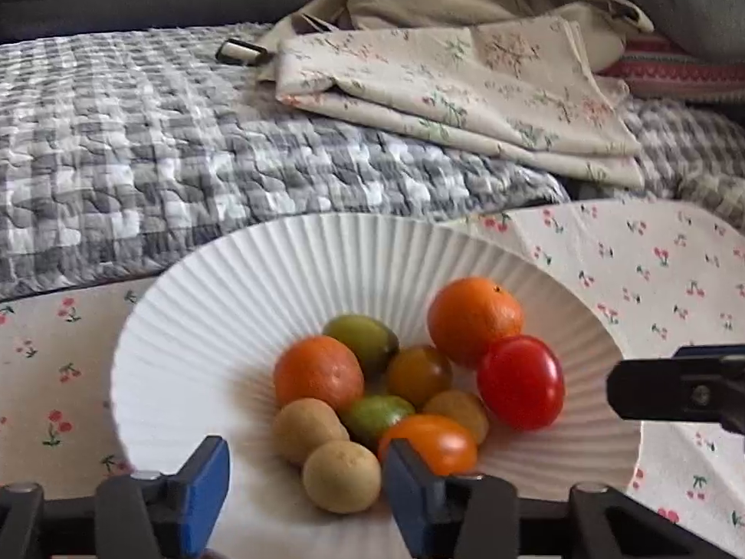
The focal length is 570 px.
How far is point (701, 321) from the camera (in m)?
0.301
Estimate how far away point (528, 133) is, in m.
0.415
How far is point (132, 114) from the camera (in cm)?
37.2
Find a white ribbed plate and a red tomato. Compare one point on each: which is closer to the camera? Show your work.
White ribbed plate: pixel (205, 334), depth ≈ 24.6 cm
Red tomato: pixel (520, 383), depth ≈ 20.7 cm
Comparison: 20.7 < 24.6
Closer to the camera: red tomato
